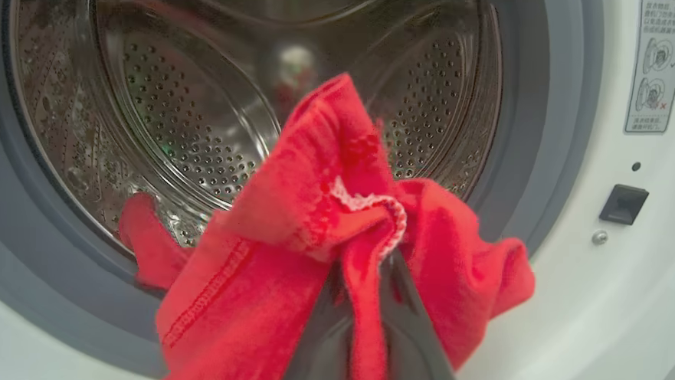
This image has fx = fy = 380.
The spot at pixel (x=578, y=62) is how far from the camera, in meters? From the lens, the spot at pixel (x=578, y=62) is about 0.156 meters away.
Which one is more in the foreground, the spot at pixel (x=515, y=112) or the spot at pixel (x=545, y=63)? Comparing the spot at pixel (x=515, y=112) with the spot at pixel (x=545, y=63), the nearer to the camera is the spot at pixel (x=545, y=63).
How do the spot at pixel (x=542, y=355) and the spot at pixel (x=601, y=201) compare, which is closer to the camera? Between the spot at pixel (x=542, y=355) and the spot at pixel (x=601, y=201), the one more in the foreground is the spot at pixel (x=601, y=201).
How far is the spot at pixel (x=545, y=63) to the spot at pixel (x=578, y=62), in meters? The real-world distance between the spot at pixel (x=545, y=63) and the spot at pixel (x=578, y=62) is approximately 0.013 meters.
Roughly how far is the spot at pixel (x=542, y=355) from the spot at pixel (x=576, y=270) in the actual scene, in meters? The spot at pixel (x=542, y=355) and the spot at pixel (x=576, y=270) are 0.062 meters apart.
